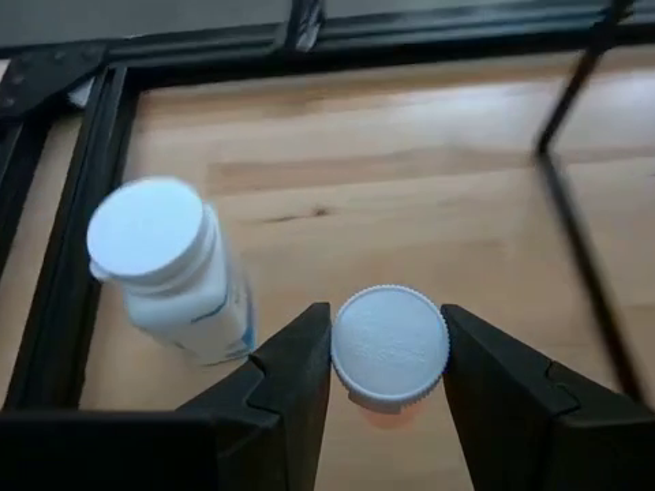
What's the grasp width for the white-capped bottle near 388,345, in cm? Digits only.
2.7

